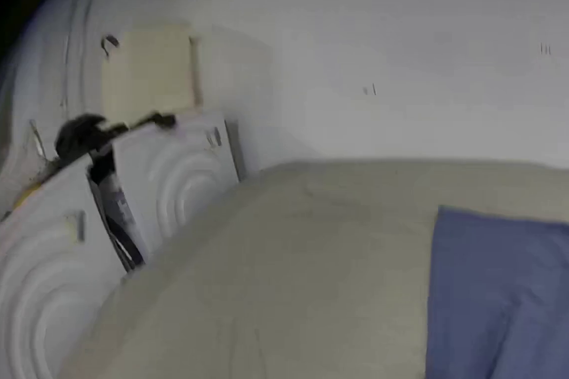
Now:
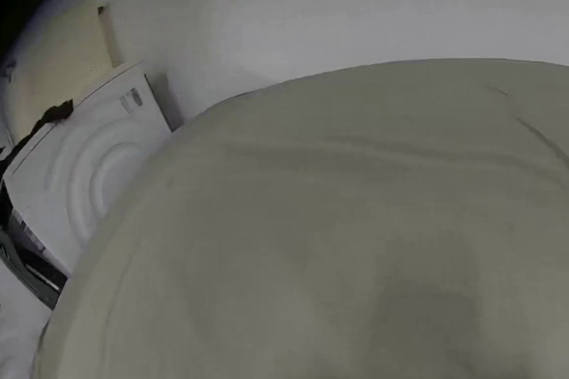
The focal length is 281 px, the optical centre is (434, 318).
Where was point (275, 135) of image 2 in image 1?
[354, 199]
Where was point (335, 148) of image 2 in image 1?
[393, 211]
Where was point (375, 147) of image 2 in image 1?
[413, 212]
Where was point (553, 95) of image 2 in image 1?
[506, 188]
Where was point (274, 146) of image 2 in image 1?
[357, 205]
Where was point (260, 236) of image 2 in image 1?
[367, 236]
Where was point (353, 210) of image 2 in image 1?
[408, 232]
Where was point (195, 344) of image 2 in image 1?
[341, 263]
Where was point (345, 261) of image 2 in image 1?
[407, 245]
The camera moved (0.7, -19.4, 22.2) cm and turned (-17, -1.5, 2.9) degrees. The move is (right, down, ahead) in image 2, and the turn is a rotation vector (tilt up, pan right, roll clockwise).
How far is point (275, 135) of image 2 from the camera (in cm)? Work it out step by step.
In image 1: (354, 199)
Lens distortion: too large to triangulate
Depth by eye ≈ 25.0 cm
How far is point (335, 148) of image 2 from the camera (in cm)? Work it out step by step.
In image 1: (393, 211)
Lens distortion: too large to triangulate
Depth by eye ≈ 20.6 cm
